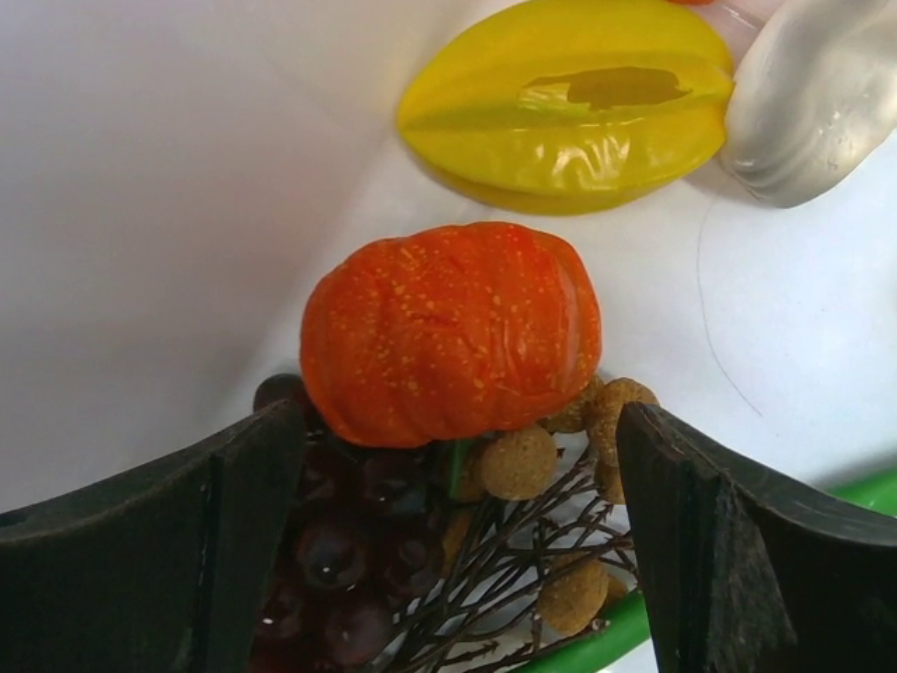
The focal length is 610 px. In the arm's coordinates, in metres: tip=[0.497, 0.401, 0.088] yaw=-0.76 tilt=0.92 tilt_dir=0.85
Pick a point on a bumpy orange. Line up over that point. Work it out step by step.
Bumpy orange: at (453, 332)
Where the gripper would land: (459, 412)
Error right in the picture: about 0.000 m
Error up in the picture: about 0.018 m
Picture right, in the arm's axes = (cos(yaw), sin(yaw)) = (cos(-0.76), sin(-0.76)) = (0.725, -0.689)
Picture up, in the arm's axes = (-sin(yaw), cos(yaw)) = (0.689, 0.725)
Move = error right * picture right + error up * picture up = 0.000 * (0.725, -0.689) + 0.018 * (0.689, 0.725) = (0.012, 0.013) m
New position = tip + move = (0.497, 0.401) + (0.012, 0.013) = (0.509, 0.414) m
Length of the move = sqrt(0.012^2 + 0.013^2) = 0.018 m
Lined up already (within 0.02 m)? 0.018 < 0.02, so yes
